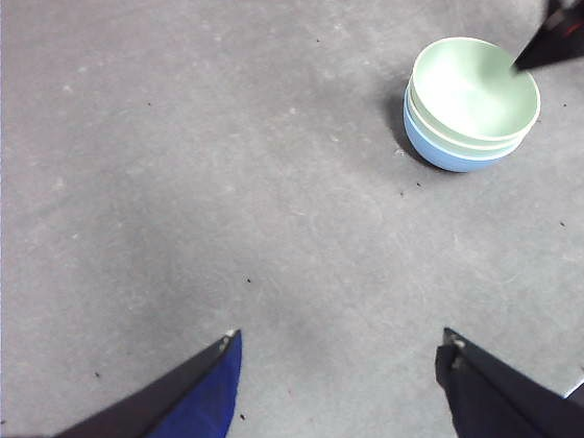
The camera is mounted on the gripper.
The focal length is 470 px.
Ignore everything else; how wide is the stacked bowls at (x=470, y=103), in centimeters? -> 13.6 cm
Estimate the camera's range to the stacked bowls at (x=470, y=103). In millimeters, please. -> 547 mm
